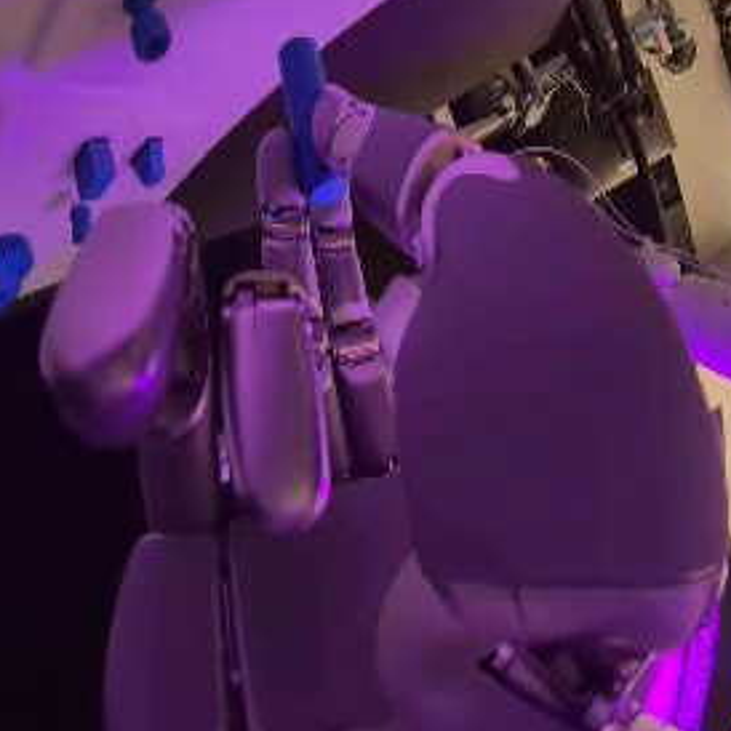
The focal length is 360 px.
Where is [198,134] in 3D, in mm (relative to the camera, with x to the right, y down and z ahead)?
(-117, -117, 206)

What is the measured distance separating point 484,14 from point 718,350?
41.7 centimetres

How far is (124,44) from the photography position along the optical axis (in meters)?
0.098

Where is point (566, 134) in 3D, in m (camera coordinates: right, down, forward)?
(0.874, -0.776, 1.240)

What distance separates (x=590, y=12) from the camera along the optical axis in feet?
1.152

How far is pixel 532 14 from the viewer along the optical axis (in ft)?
1.002

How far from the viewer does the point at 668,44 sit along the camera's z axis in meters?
0.773

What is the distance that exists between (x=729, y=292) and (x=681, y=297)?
6.7 cm

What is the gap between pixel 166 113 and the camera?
16.1 centimetres

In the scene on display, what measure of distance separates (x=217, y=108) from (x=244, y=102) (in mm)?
21

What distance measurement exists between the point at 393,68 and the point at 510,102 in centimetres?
134.5

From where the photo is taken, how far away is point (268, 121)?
258 millimetres

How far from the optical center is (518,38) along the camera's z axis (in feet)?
1.229

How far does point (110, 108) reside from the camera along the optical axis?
4.98 inches

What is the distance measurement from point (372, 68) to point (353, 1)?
0.114 m

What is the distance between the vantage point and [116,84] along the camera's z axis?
0.378ft

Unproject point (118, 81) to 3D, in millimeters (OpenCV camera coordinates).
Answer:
(-113, -90, 115)

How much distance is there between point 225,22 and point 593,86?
0.605 metres
